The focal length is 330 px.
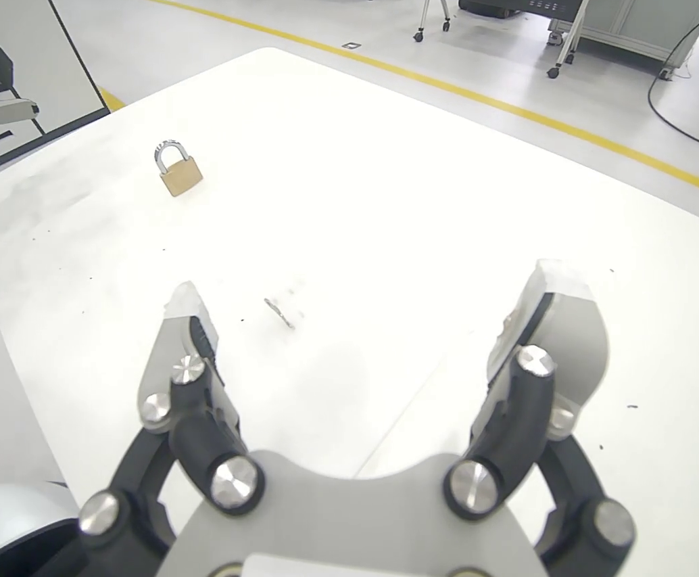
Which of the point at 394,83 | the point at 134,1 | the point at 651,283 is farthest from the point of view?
the point at 134,1

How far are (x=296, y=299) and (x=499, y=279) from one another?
19.2 centimetres

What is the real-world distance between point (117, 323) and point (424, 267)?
0.296 meters

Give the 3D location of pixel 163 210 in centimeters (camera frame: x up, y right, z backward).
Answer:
(9.5, -22.4, -37.2)

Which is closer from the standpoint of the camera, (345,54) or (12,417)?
(12,417)

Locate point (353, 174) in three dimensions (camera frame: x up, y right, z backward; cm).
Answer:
(14.6, 0.6, -40.0)

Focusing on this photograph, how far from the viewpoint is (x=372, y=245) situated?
334mm

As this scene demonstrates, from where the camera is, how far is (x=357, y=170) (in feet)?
1.323

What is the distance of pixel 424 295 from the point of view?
301 millimetres

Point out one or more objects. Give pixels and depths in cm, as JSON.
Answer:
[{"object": "key", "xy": [279, 313], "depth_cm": 29.0}]

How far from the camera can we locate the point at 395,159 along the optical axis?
41.4 cm

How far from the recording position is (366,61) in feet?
7.047

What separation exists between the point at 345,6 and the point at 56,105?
2.797m

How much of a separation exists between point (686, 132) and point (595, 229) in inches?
84.19

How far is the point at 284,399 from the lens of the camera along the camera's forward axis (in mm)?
253

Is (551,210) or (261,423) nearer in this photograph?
(261,423)

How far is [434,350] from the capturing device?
27.3cm

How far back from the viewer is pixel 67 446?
238 mm
